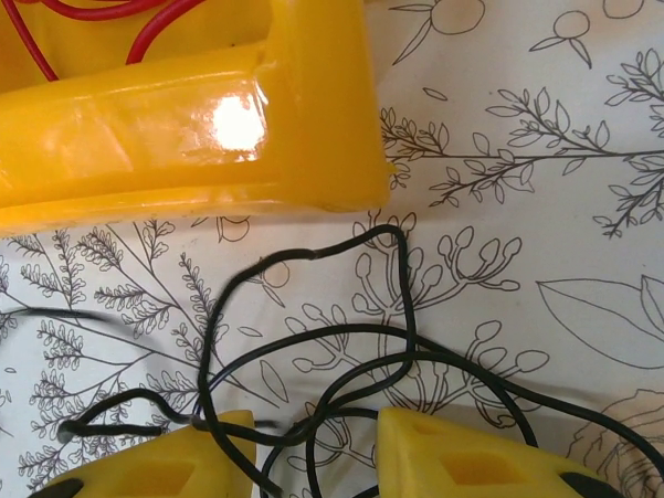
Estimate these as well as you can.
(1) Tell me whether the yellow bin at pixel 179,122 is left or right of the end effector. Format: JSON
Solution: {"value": "left"}
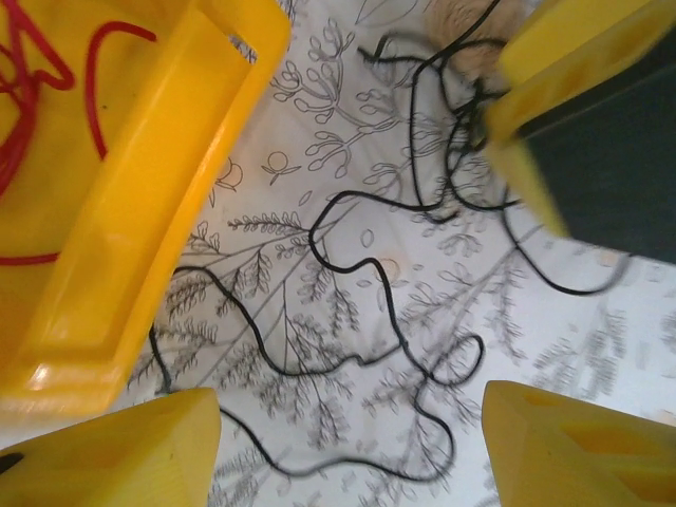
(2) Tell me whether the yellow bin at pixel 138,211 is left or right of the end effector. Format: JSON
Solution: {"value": "left"}
